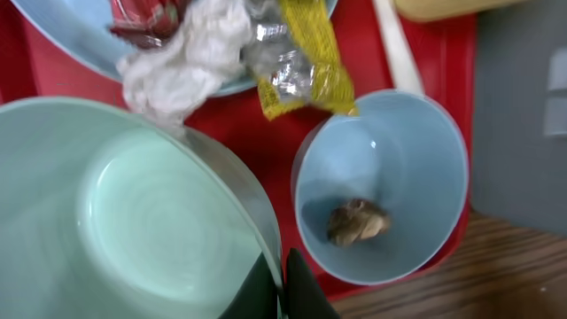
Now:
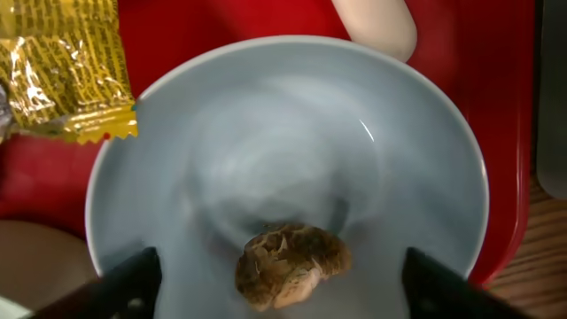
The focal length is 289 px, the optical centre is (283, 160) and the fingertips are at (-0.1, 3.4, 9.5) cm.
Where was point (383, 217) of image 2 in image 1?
[401, 205]
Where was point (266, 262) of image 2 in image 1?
[355, 212]
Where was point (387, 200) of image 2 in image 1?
[404, 196]
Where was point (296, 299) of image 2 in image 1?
[371, 235]
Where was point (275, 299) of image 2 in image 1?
[363, 231]
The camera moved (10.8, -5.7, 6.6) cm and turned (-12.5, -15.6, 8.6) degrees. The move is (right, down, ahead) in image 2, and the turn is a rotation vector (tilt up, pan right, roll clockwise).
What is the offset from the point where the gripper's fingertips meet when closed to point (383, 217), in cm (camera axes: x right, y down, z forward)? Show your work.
Same point in image 1: (401, 205)
Lens distortion: small
With the camera's turn undone = (401, 205) rotated by (12.5, 15.6, -8.6) degrees = (508, 116)
Disparity in x = 508 - 383 = 125 px
Pixels from centre = 508 - 283 = 225 px
Depth = (focal length × move right - pixels from centre × move ahead) / disparity = (289 × 10.8 - 225 × 6.6) / 125 = (3121.2 - 1485) / 125 = 1636.2 / 125 = 13.1 cm
Right of the camera = (x - centre x) × depth / focal length = (383 - 283) × 13.1 / 289 = 4.5 cm
Down from the camera = (y - centre y) × depth / focal length = (217 - 160) × 13.1 / 289 = 2.6 cm
From the fingertips = (right, down, depth) - fingertips = (4.5, 2.6, 13.1) - (-0.1, 3.4, 9.5) = (4.6, -0.8, 3.6) cm
Between the fingers? no
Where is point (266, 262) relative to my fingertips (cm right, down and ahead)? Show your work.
Same point in image 1: (355, 212)
Lens distortion: small
With the camera's turn undone = (355, 212) rotated by (12.5, 15.6, -8.6) degrees = (449, 132)
Disparity in x = 449 - 266 = 183 px
Pixels from centre = 449 - 283 = 166 px
Depth = (focal length × move right - pixels from centre × move ahead) / disparity = (289 × 10.8 - 166 × 6.6) / 183 = (3121.2 - 1095.6) / 183 = 2025.6 / 183 = 11.1 cm
Right of the camera = (x - centre x) × depth / focal length = (266 - 283) × 11.1 / 289 = -0.7 cm
Down from the camera = (y - centre y) × depth / focal length = (262 - 160) × 11.1 / 289 = 3.9 cm
From the fingertips = (right, down, depth) - fingertips = (-0.7, 3.9, 11.1) - (-0.1, 3.4, 9.5) = (-0.6, 0.5, 1.6) cm
Between the fingers? maybe
